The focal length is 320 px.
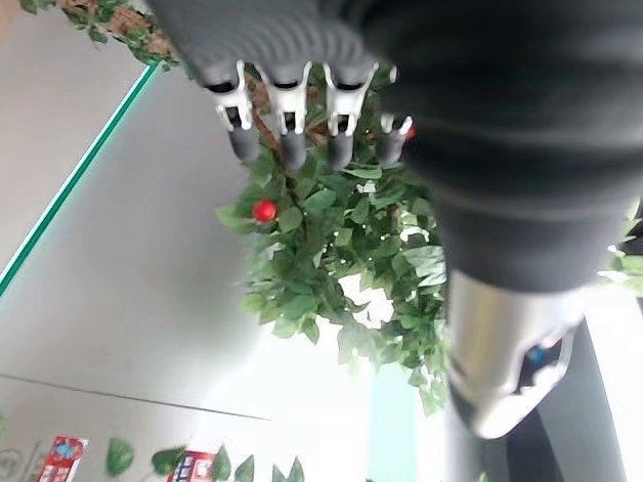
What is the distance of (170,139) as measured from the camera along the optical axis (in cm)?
107.9

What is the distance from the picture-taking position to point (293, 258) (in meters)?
0.541

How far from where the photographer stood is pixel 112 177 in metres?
0.959

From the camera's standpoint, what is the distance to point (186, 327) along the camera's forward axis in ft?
2.699

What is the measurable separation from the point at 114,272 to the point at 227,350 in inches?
13.93

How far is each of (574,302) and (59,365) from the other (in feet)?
3.083

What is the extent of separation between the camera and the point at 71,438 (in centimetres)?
64.5

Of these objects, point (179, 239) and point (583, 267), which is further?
point (179, 239)

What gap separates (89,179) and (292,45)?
1086 mm

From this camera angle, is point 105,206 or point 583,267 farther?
point 105,206

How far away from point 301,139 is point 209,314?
0.790m

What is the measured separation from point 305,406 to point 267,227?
1.813ft

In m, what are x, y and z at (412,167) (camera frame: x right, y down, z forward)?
(0.021, -0.017, 0.076)

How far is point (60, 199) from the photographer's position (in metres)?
0.881

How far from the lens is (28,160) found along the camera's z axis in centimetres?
80.9

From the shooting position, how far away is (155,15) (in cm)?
7.8

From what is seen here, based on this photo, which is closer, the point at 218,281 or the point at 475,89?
the point at 475,89

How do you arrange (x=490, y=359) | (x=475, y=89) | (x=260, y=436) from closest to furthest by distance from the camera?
(x=475, y=89)
(x=490, y=359)
(x=260, y=436)

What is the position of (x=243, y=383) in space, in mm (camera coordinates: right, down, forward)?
(-202, 367, 806)

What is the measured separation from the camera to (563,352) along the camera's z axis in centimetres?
7.7

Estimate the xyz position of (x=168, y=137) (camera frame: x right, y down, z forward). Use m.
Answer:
(-0.500, -0.335, 1.080)

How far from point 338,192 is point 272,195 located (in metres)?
0.124

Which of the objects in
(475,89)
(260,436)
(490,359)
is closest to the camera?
(475,89)
